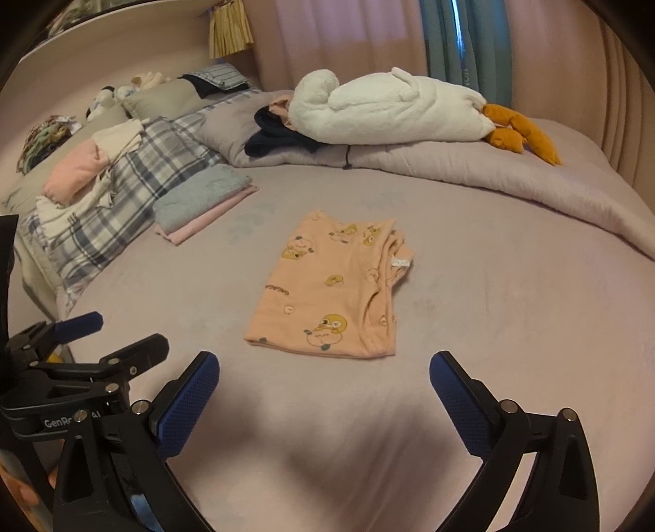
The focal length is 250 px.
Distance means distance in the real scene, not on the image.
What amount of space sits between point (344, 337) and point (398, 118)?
0.478 meters

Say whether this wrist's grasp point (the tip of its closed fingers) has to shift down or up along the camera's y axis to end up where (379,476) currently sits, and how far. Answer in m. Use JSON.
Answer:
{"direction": "down", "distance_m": 0.135}

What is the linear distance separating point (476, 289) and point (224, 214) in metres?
0.542

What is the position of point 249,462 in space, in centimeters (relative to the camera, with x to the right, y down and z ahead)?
(-7.5, 17.6, 19.4)

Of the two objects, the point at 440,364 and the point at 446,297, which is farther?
the point at 446,297

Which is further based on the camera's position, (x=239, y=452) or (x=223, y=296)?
(x=223, y=296)

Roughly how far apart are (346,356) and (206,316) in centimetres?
21.5

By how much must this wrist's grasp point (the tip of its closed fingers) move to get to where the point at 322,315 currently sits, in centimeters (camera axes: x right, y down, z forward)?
(-0.5, 0.1, 15.8)

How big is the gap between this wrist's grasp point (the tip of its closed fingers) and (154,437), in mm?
94

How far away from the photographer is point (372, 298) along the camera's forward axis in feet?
0.877

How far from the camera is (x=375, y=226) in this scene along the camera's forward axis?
34.9 cm

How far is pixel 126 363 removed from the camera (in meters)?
0.090

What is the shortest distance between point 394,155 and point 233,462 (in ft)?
2.084

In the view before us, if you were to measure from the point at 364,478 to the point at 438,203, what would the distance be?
0.462 m

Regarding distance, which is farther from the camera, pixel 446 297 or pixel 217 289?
pixel 217 289

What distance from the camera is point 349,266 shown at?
321 millimetres

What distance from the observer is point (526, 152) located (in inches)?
18.41

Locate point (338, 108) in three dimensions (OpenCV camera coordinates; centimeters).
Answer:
(2.8, -39.4, 47.4)

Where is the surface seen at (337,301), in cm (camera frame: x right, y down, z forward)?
(1.3, 2.2, 29.1)

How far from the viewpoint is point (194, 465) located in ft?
0.623

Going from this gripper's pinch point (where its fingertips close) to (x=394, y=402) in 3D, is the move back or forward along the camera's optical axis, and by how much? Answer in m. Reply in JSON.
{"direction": "forward", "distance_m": 0.093}

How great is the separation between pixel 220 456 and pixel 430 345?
10.08 inches

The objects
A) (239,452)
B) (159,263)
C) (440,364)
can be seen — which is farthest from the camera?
(159,263)

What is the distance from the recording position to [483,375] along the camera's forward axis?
0.218 m

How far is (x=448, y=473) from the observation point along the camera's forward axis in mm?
161

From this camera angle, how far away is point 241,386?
0.257 metres

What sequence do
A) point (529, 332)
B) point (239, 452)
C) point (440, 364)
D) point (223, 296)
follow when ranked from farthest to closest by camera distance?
point (223, 296), point (529, 332), point (239, 452), point (440, 364)
